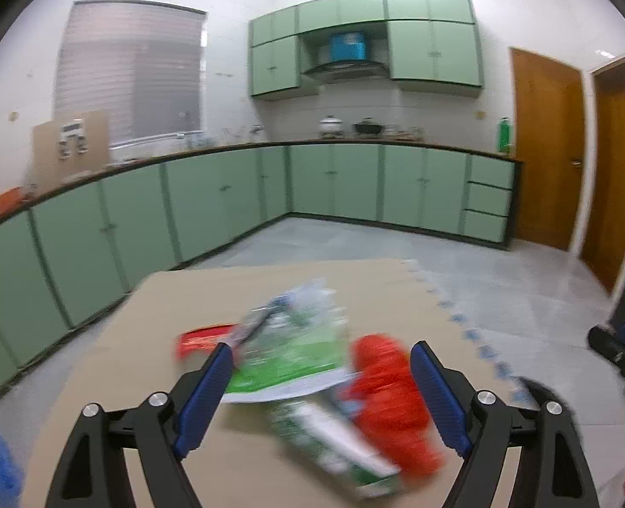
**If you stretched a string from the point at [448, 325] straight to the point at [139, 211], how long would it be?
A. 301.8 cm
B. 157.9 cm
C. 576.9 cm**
B.

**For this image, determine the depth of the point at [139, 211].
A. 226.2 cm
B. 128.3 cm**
B.

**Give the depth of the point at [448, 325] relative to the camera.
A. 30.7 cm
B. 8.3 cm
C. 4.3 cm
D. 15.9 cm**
A.

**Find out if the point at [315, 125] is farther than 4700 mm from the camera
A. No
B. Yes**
A.

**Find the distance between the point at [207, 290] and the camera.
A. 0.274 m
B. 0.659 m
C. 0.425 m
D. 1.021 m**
C.

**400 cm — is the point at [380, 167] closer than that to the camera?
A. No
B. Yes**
B.

